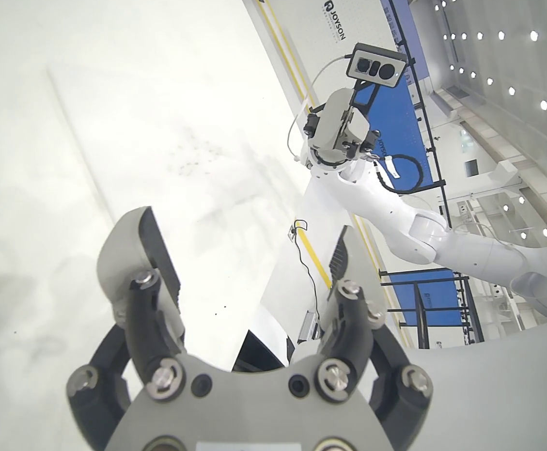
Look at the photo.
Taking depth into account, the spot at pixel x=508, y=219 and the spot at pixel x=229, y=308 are 265.9 in apart.
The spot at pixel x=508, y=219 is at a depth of 192.7 in.
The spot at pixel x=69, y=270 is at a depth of 7.4 in.
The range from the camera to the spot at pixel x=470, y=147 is 216.8 in.
